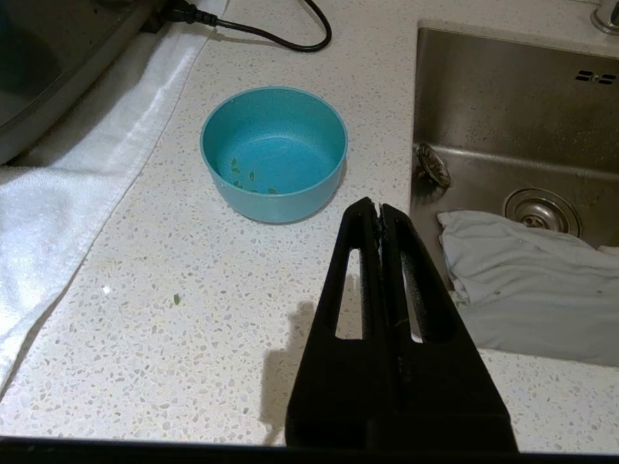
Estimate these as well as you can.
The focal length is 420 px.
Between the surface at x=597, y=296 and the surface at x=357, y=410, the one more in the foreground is the surface at x=357, y=410.
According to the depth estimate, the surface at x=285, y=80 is 42.6 cm from the camera.
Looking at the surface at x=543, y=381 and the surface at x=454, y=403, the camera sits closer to the surface at x=454, y=403.
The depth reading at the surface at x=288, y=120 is 36.5 cm.
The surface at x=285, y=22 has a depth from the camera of 46.8 cm.
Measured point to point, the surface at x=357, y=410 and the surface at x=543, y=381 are 28.6 cm apart.
